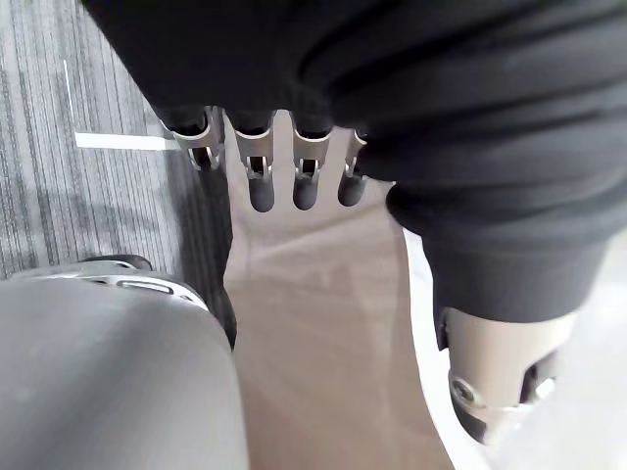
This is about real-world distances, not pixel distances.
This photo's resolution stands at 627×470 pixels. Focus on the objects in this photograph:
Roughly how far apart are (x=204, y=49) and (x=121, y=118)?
65.1 centimetres

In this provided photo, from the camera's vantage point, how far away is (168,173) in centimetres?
61.3

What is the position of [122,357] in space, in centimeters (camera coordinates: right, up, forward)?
(-10.9, -6.2, 16.2)

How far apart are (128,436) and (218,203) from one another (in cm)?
57.9

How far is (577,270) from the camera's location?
0.062 meters

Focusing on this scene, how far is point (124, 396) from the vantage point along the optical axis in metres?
0.144

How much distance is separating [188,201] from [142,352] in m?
0.519

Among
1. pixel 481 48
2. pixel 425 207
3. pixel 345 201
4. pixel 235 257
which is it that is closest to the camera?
pixel 481 48

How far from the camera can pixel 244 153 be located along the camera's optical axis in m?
0.155

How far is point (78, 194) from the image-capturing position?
54.1 centimetres

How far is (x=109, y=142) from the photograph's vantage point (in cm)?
56.3

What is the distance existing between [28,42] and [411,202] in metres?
0.769

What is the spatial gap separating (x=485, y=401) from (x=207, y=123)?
0.456ft

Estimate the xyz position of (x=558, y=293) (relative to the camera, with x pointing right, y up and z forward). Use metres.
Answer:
(0.053, -0.011, 0.066)

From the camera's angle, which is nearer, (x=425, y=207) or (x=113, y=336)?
(x=425, y=207)

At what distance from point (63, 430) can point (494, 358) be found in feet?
0.542

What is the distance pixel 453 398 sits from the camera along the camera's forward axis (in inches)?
4.05

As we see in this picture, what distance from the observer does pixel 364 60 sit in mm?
54

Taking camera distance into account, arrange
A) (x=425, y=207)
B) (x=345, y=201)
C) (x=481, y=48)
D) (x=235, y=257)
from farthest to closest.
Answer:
(x=235, y=257) → (x=345, y=201) → (x=425, y=207) → (x=481, y=48)

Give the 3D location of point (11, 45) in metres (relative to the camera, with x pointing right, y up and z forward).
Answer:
(-0.535, 0.343, 0.495)

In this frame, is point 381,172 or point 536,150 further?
point 381,172

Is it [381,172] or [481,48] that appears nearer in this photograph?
[481,48]

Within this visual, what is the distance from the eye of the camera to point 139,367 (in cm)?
16.1
